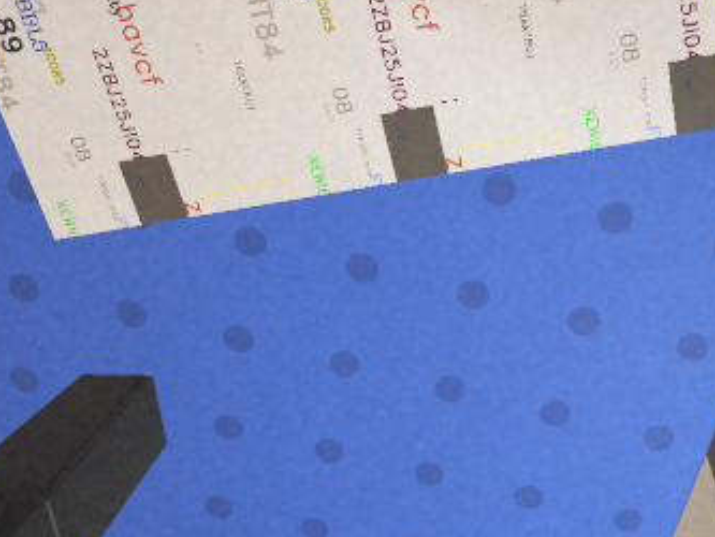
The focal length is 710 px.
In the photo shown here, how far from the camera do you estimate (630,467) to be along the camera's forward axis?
1.085 feet

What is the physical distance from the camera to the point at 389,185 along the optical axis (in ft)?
0.99

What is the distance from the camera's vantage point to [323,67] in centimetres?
29.0

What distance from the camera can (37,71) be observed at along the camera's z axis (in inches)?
12.69

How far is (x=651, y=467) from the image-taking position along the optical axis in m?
0.33
